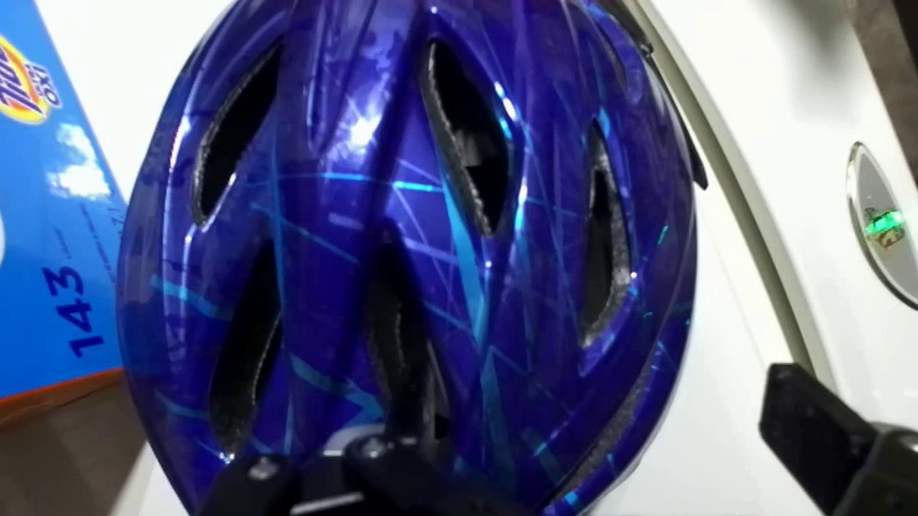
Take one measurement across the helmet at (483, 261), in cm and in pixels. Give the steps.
Real span ≈ 16.9 cm
Edges: (120, 261), (695, 261)
Span in the image = 695 - 120 = 575 px
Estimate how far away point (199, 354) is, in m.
0.166
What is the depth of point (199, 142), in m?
0.170
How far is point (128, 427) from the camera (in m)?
0.341
